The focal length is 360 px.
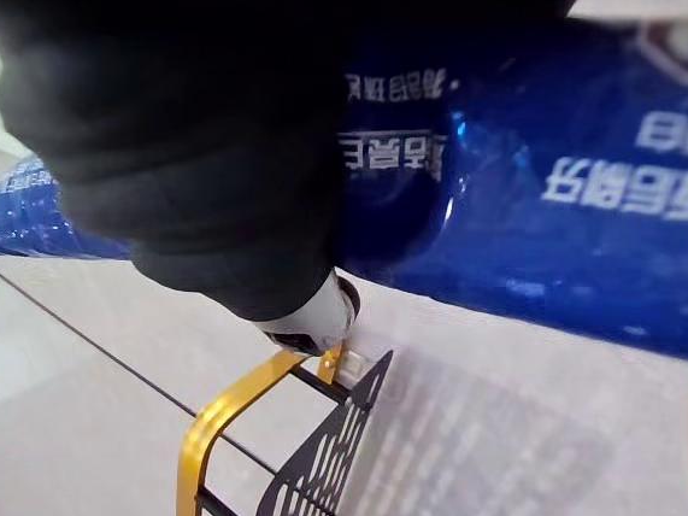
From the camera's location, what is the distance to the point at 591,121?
0.06 m

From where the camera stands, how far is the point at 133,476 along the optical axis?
374 millimetres

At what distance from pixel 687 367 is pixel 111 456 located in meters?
0.51

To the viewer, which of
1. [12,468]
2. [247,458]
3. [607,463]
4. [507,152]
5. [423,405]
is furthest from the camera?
[12,468]

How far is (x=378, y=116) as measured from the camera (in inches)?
2.73

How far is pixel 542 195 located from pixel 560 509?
251 millimetres

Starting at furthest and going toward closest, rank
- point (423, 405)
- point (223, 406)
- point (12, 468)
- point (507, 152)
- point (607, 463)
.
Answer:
1. point (12, 468)
2. point (423, 405)
3. point (607, 463)
4. point (223, 406)
5. point (507, 152)

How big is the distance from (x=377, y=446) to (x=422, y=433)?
4.2 centimetres

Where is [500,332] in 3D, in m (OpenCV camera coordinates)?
(0.092, 0.044, 0.220)

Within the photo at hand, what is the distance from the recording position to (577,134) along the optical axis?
62 mm

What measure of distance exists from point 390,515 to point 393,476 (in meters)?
0.04

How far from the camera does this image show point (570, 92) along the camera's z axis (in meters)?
0.06

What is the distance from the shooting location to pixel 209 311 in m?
0.32

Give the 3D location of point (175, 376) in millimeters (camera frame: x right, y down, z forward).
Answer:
(-172, 120, 354)

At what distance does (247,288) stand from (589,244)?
6.2 centimetres

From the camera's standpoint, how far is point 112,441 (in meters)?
0.38

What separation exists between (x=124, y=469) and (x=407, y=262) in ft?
1.50

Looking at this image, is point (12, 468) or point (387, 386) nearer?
point (387, 386)

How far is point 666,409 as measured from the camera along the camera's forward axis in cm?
18.8

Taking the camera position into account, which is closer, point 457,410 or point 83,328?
point 457,410

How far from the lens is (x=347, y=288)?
0.11 metres

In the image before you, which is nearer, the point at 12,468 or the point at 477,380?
the point at 477,380

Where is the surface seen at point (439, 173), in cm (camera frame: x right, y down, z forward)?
(1.8, -1.6, 7.1)
